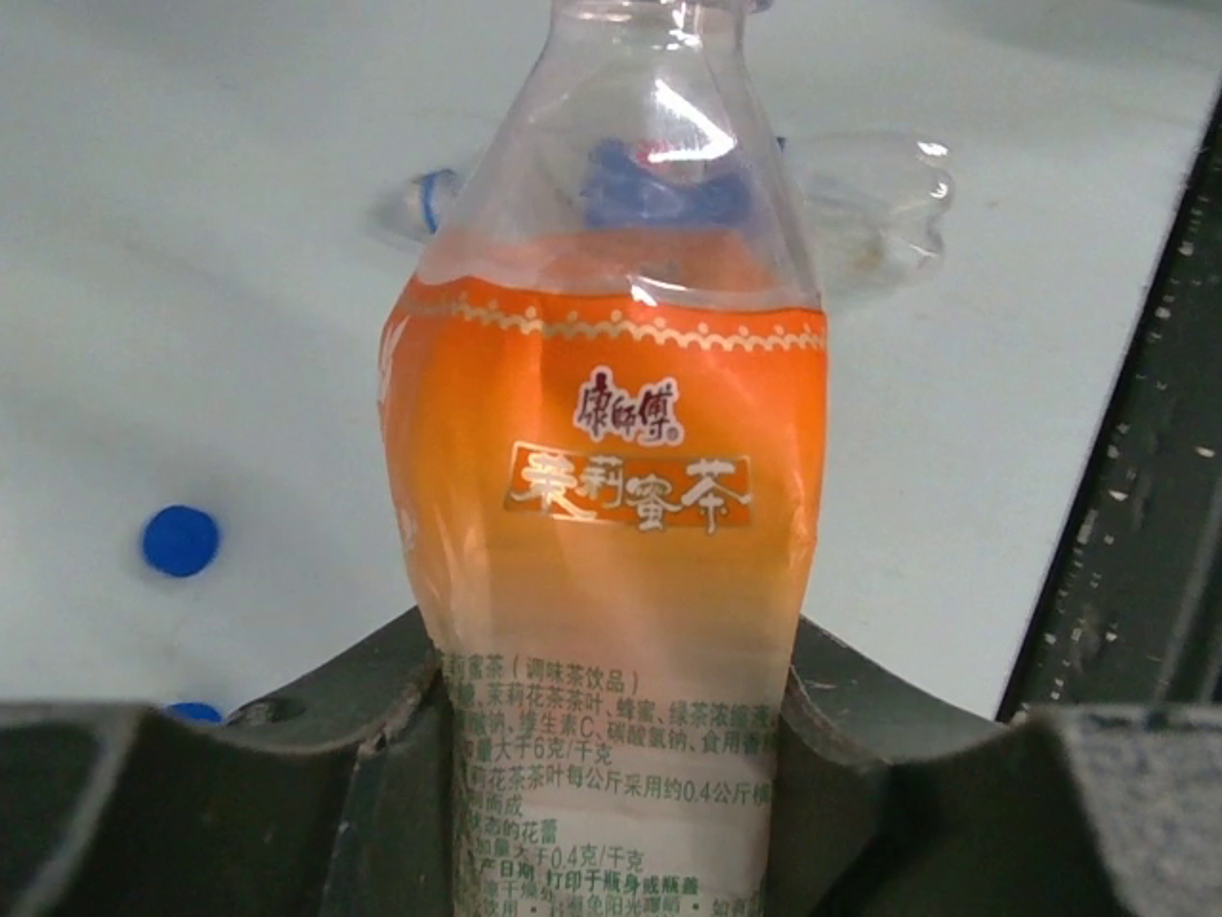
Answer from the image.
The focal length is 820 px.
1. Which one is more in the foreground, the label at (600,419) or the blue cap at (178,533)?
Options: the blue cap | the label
the label
